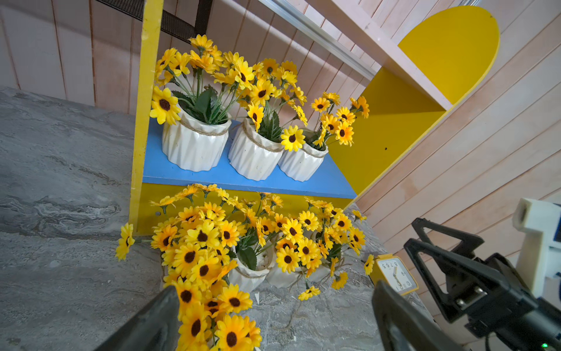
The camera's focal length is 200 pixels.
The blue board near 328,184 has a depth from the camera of 488 mm.
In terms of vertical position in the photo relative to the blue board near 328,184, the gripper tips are further down.
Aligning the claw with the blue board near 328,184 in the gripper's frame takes 131 mm right and 143 mm down.
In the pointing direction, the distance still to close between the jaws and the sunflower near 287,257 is 163 mm.
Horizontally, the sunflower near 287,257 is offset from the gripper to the right.
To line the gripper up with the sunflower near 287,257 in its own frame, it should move 18 mm right and 155 mm down.
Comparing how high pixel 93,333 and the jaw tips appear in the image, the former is lower.
